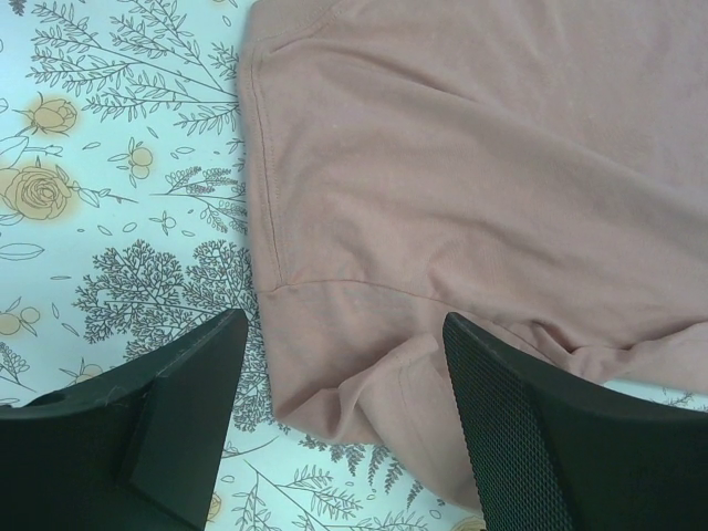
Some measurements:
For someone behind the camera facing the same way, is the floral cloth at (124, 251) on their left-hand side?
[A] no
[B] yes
B
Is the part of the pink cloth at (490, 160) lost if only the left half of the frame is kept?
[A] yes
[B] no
A
